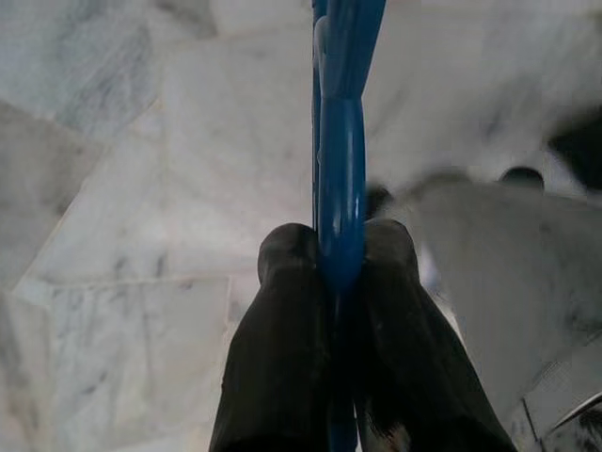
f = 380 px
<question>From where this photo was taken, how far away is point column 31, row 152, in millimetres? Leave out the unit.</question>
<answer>642</answer>
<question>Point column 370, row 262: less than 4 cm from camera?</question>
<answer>no</answer>
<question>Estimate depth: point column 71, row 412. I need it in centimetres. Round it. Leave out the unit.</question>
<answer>77</answer>
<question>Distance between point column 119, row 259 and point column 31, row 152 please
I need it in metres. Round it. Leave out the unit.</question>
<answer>0.23</answer>
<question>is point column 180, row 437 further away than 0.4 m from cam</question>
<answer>yes</answer>
